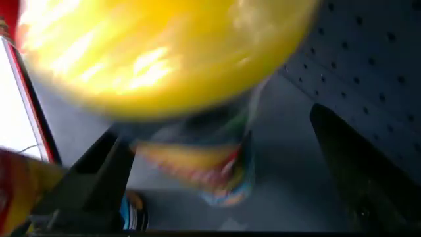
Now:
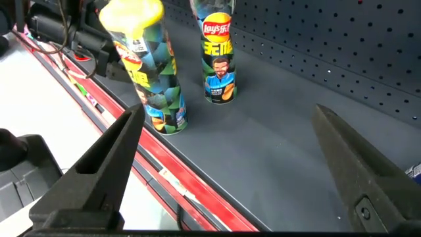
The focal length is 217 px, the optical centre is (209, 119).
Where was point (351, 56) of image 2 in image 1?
out of view
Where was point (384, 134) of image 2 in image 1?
out of view
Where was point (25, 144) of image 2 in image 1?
out of view
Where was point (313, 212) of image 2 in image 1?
out of view
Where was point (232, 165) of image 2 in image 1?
out of view
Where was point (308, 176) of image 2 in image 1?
out of view
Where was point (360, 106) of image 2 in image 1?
out of view
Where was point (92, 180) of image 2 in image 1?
on the gripper
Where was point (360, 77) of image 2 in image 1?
out of view
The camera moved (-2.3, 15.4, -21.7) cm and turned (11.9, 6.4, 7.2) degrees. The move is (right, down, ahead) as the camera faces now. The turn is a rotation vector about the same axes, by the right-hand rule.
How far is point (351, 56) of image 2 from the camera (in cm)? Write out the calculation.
Match in image 1: out of view, so can't triangulate
Depth by eye ≈ 34.9 cm
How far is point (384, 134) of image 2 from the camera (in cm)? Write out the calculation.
Match in image 1: out of view, so can't triangulate
Depth by eye ≈ 34.1 cm
